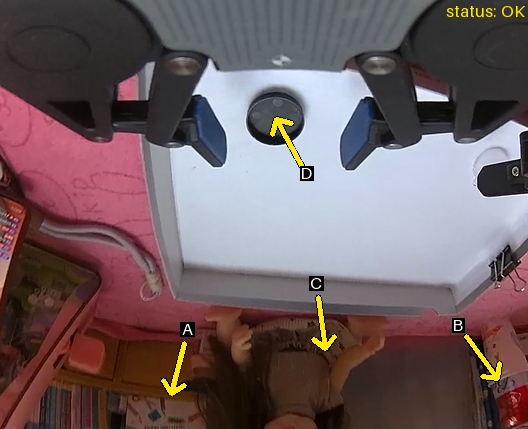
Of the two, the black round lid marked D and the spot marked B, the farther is the spot marked B.
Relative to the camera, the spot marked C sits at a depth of forty centimetres.
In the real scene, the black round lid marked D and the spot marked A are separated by thirty-nine centimetres, point to point.
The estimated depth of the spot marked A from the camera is forty centimetres.
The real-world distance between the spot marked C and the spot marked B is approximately twenty-eight centimetres.
